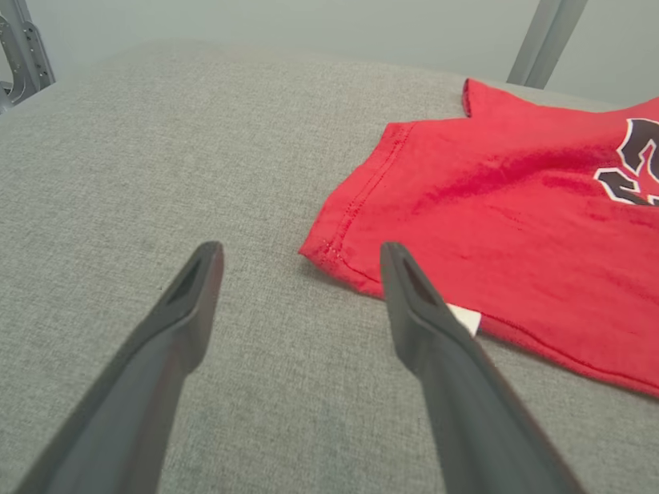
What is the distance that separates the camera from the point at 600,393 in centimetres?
17.2

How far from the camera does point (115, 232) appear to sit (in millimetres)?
195

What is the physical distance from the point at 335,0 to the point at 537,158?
1.799 ft

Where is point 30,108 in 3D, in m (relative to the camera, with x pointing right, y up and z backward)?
(-0.239, 0.111, -0.283)

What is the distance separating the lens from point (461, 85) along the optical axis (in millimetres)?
372

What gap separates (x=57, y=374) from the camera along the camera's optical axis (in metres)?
0.148

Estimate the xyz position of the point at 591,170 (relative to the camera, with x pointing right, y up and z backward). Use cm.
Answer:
(16.8, 5.0, -26.4)

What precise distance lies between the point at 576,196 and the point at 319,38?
583mm

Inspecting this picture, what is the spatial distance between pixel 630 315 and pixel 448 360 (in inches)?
6.61

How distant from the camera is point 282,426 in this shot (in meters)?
0.149

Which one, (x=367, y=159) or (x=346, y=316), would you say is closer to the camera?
(x=346, y=316)

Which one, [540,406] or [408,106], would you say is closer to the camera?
[540,406]

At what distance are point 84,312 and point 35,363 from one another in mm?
27

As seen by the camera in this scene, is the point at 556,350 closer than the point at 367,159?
Yes

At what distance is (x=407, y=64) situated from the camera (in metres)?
0.703

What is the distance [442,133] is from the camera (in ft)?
0.868

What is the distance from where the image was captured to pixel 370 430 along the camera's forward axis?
0.152 metres

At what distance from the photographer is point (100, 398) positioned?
0.201ft

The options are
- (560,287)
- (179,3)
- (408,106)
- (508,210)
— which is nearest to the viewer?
(560,287)

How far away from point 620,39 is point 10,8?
1127mm

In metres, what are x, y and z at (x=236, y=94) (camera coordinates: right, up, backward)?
(-0.076, 0.125, -0.310)

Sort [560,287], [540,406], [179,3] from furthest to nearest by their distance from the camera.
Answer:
[179,3] > [560,287] > [540,406]

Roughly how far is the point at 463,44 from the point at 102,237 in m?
0.683
